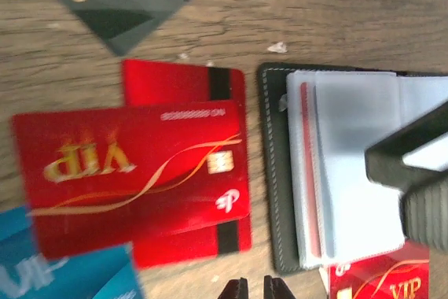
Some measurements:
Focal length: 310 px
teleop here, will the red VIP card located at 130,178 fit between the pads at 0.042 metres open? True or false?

False

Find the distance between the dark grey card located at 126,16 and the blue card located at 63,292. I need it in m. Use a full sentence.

Measured in 3D, the distance from the dark grey card located at 126,16 to the blue card located at 63,292 is 0.110 metres.

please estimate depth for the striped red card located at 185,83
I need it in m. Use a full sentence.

Seen from the camera, the striped red card located at 185,83 lies at a depth of 0.132 metres.

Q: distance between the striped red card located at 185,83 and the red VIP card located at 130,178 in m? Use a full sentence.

Between the striped red card located at 185,83 and the red VIP card located at 130,178, the distance is 0.046 metres.

